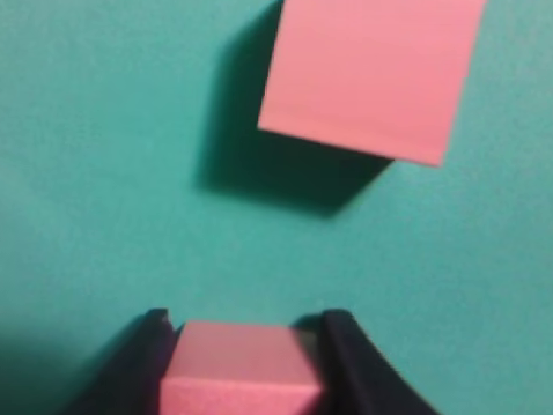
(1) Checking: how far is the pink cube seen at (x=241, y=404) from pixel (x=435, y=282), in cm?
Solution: Just about 5.2 cm.
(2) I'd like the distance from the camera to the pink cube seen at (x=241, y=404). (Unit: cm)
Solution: Roughly 9.9 cm from the viewpoint.
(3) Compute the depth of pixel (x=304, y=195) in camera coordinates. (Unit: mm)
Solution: Depth: 122 mm.
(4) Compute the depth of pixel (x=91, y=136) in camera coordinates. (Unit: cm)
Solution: The depth is 11.9 cm.
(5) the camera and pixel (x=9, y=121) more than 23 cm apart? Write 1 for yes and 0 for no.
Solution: 0
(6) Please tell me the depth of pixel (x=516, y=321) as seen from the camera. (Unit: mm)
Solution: Looks like 128 mm.
